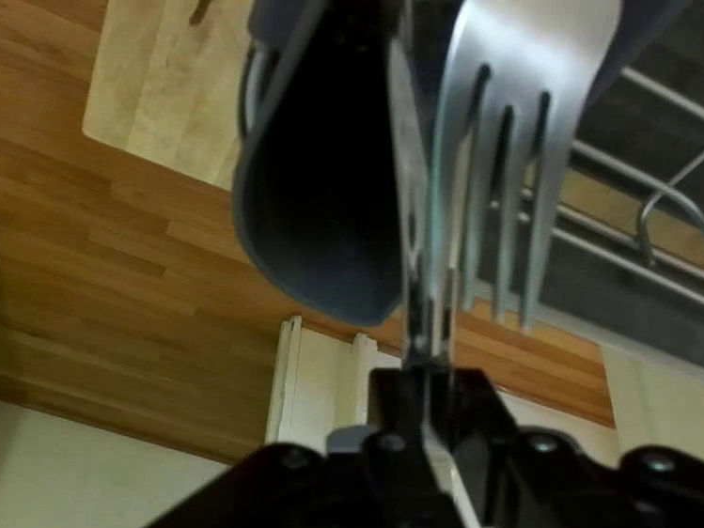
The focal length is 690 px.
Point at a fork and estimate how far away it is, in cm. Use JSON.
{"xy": [530, 45], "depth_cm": 11.3}
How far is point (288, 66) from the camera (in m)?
0.132
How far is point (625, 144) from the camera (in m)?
0.254
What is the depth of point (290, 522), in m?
0.112
